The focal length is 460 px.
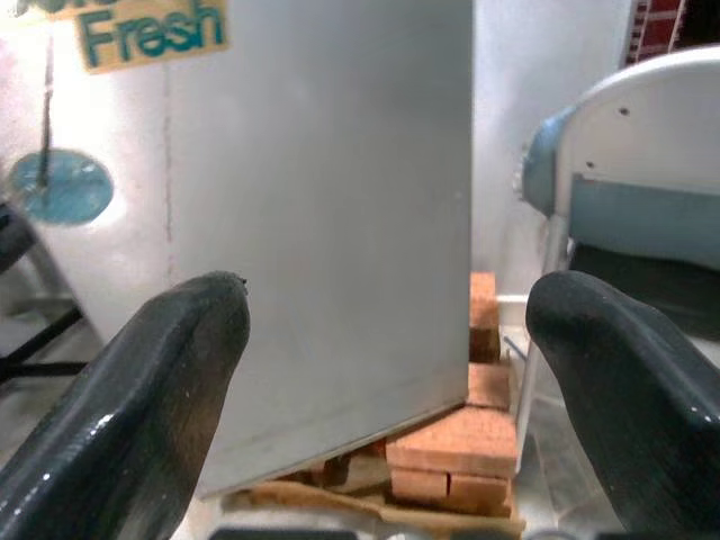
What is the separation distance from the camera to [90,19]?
0.330m

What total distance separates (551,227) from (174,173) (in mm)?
486

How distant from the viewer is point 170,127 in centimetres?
37.9

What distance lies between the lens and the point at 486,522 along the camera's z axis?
2.432 ft

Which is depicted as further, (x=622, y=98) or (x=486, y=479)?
(x=486, y=479)

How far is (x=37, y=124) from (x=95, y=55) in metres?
0.069

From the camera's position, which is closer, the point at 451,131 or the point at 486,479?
the point at 451,131

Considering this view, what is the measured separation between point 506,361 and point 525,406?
17.2cm

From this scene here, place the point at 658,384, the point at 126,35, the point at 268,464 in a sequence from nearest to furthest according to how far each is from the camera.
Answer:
1. the point at 658,384
2. the point at 126,35
3. the point at 268,464

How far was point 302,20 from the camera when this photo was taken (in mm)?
376

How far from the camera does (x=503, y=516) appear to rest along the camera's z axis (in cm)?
74.4

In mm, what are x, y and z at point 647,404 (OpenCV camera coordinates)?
(42, 20, 67)

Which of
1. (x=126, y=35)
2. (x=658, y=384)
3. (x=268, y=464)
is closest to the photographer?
(x=658, y=384)

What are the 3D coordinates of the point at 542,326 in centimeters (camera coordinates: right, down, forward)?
(3.8, 1.2, 9.6)

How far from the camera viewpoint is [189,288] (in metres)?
0.083

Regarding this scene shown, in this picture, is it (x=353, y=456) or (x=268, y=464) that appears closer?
(x=268, y=464)

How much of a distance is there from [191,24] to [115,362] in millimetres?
366

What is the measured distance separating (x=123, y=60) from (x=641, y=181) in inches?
20.49

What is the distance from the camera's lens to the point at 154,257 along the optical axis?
0.423m

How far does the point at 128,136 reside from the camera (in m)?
0.372

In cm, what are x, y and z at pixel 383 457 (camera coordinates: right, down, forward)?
(3.4, 32.2, 78.9)

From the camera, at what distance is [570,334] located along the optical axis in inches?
3.40

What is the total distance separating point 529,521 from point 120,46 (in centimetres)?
88.1
